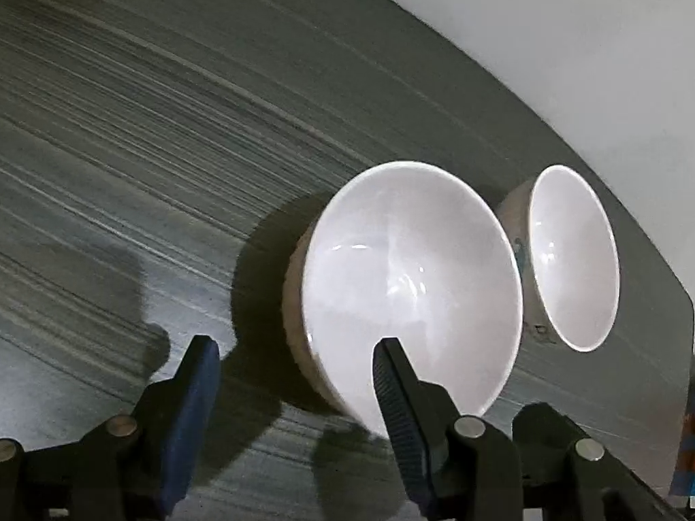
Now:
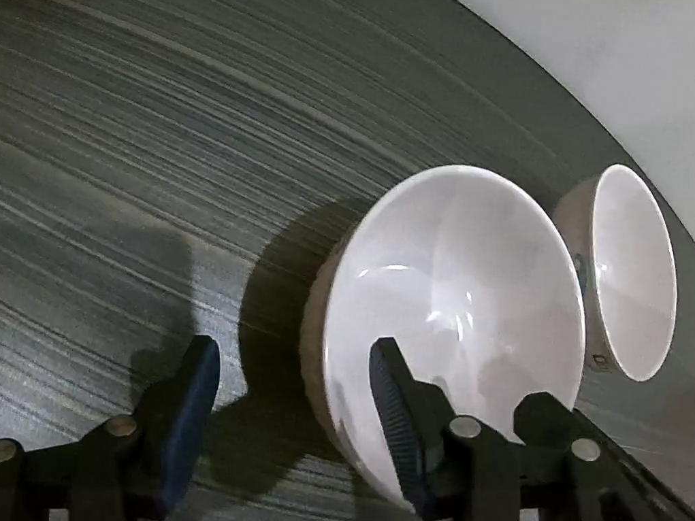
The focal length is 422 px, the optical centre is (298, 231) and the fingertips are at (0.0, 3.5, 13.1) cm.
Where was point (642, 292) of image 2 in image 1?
[584, 275]
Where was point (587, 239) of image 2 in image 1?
[525, 225]
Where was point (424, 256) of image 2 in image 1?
[382, 236]
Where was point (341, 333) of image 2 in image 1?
[314, 296]
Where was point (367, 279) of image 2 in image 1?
[335, 257]
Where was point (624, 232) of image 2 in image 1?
[565, 223]
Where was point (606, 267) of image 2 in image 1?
[550, 254]
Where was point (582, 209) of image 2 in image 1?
[522, 201]
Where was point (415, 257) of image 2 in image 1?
[375, 237]
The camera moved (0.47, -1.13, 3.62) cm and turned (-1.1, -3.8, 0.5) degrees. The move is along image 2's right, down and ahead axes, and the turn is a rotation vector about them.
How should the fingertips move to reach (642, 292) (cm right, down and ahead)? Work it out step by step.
Same point in image 1: (584, 275)
Lens distortion: too large to triangulate
Estimated depth ≈ 18.7 cm
Right of the camera ≈ 20.6 cm
Down from the camera ≈ 3.7 cm
Offset = (right, down, depth) - fingertips = (20.6, 3.7, 18.7) - (0.0, 3.5, 13.1) = (20.6, 0.2, 5.6) cm
Would closing now pinch that exact spot? no
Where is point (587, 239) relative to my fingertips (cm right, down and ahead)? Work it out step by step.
Same point in image 1: (525, 225)
Lens distortion: too large to triangulate
Estimated depth ≈ 14.6 cm
Right of the camera ≈ 12.1 cm
Down from the camera ≈ 0.3 cm
Offset = (right, down, depth) - fingertips = (12.1, 0.3, 14.6) - (0.0, 3.5, 13.1) = (12.1, -3.2, 1.5) cm
Would closing now pinch that exact spot? no
